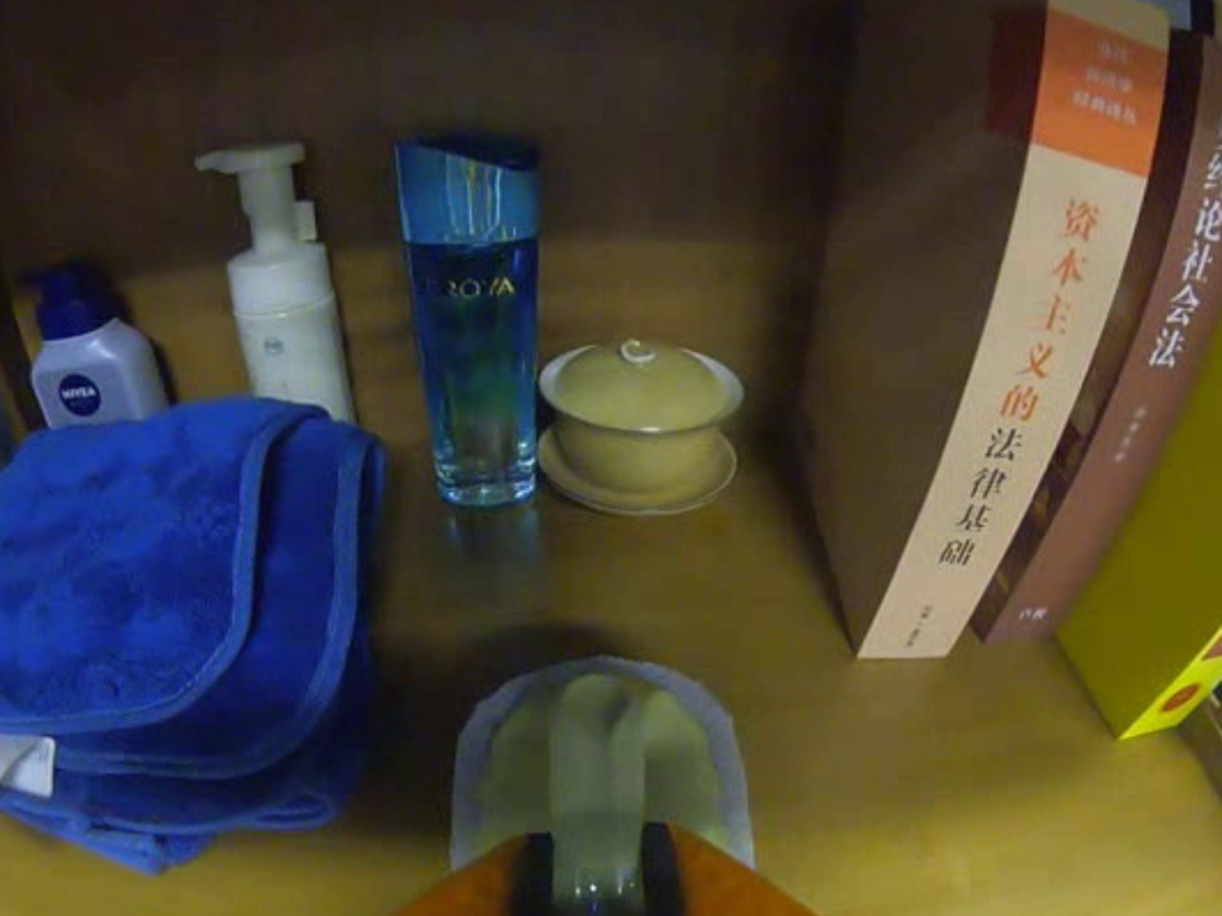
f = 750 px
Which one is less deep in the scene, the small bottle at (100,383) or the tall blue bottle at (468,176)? tall blue bottle
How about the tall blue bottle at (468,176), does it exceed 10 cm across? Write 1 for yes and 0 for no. 0
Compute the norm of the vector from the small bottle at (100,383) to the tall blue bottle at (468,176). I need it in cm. 20.6
